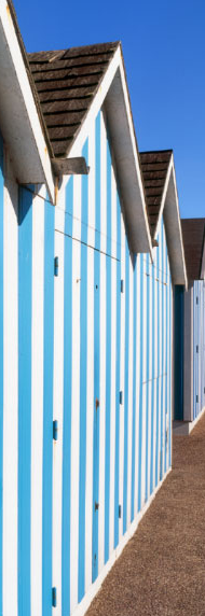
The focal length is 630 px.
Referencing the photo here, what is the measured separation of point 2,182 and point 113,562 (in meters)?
3.88

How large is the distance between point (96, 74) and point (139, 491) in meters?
4.48

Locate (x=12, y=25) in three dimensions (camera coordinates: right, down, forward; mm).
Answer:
(-405, -1273, 2852)

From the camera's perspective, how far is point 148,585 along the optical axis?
514 cm

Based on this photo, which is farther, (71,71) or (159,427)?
(159,427)

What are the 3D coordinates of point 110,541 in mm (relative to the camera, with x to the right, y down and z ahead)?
(71, 2065, 5515)

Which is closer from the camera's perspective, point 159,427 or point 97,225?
point 97,225

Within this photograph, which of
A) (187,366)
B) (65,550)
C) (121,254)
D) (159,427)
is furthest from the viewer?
(187,366)

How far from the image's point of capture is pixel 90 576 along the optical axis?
15.8 ft

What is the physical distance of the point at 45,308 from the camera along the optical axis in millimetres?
3781

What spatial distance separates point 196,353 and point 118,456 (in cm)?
867

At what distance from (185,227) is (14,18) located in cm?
1299

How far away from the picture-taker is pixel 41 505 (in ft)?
12.3

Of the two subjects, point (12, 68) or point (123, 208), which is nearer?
point (12, 68)

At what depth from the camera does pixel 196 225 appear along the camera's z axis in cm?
1552

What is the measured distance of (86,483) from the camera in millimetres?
4752

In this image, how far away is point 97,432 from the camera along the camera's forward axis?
16.7 ft

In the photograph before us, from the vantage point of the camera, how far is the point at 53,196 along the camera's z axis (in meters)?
3.76

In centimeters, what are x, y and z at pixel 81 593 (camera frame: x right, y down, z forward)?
(-15, 211, 458)

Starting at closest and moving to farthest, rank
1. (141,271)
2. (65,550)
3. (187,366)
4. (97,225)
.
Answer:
(65,550) → (97,225) → (141,271) → (187,366)

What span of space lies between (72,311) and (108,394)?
1374 mm

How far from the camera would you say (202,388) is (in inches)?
609

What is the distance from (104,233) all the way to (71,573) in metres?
2.68
